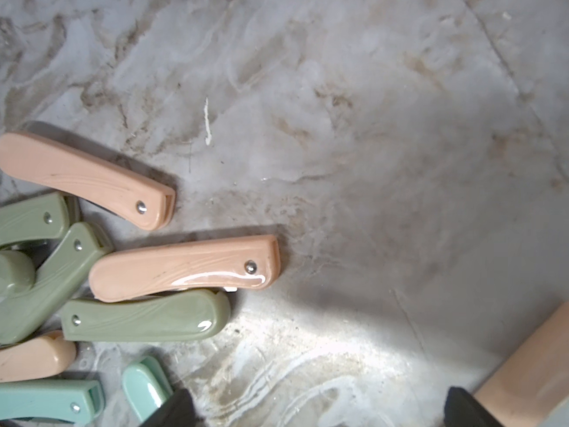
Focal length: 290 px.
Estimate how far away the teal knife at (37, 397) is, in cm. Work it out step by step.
Real span ≈ 2.4 cm
Edge pixels: (37, 420), (38, 379)
Span in pixels = √((38 − 37)² + (420 − 379)²) = 41 px
Distance = focal length × real span / span in pixels = 290 × 2.4 / 41 = 17.0 cm
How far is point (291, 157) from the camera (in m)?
0.12
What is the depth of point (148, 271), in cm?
13.6
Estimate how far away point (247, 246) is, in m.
0.12
